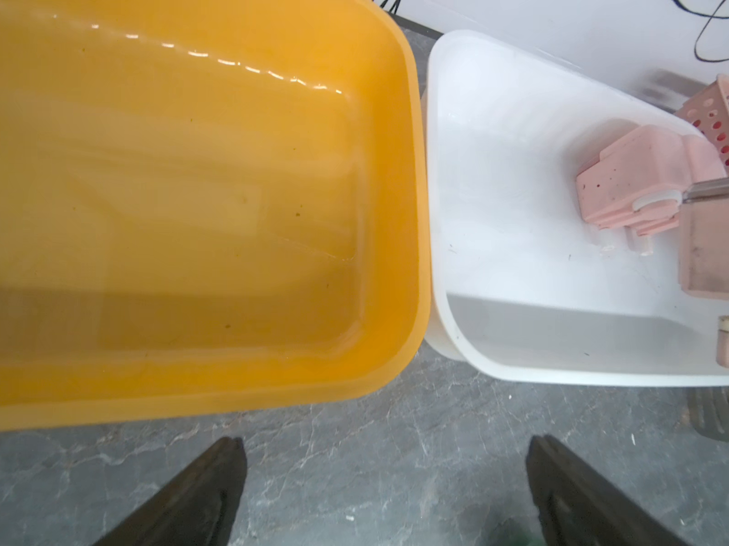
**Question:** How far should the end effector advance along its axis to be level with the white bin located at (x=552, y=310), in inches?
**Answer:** It's 7.2 inches.

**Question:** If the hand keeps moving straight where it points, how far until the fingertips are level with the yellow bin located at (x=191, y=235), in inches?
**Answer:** 5.1 inches forward.

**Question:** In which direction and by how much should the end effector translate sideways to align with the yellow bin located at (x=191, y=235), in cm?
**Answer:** Roughly 12.7 centimetres left for the yellow bin located at (x=191, y=235).

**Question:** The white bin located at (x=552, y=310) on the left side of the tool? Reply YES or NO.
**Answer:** NO

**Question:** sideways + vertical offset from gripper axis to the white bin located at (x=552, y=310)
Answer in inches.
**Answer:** The alignment correction needed for the white bin located at (x=552, y=310) in the tool frame is 6.4 inches right and 2.8 inches down.

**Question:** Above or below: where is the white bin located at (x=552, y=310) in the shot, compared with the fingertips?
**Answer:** The white bin located at (x=552, y=310) appears above the fingertips in the shot.

